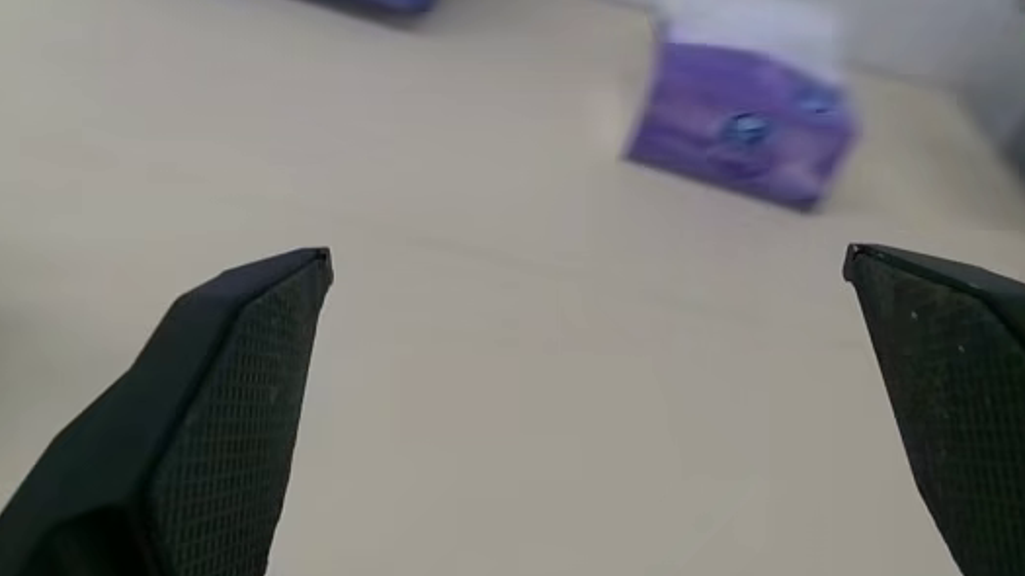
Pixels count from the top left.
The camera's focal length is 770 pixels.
**Question:** The small purple tissue box less wide than 10 cm?
a. Yes
b. No
**Answer:** a

**Question:** From end to end, how long is the small purple tissue box?
a. 25 cm
b. 12 cm
c. 51 cm
**Answer:** b

